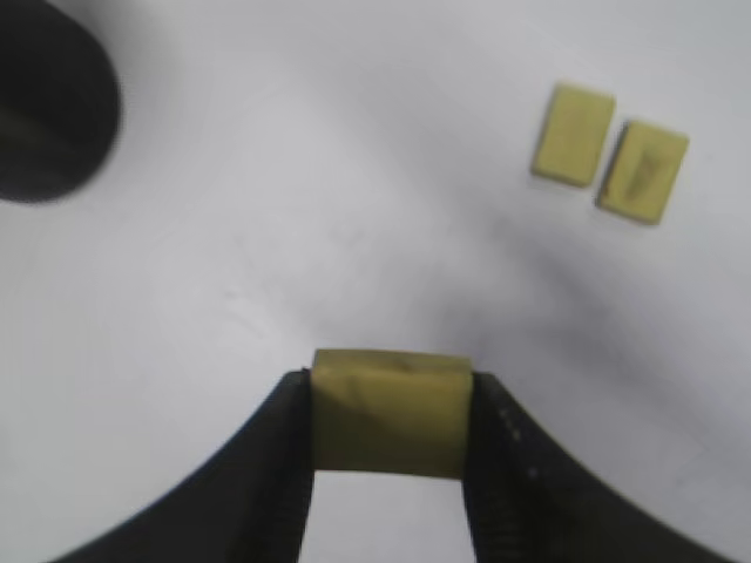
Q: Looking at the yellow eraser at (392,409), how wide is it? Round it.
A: 3 cm
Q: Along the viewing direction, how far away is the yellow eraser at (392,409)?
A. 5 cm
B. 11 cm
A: B
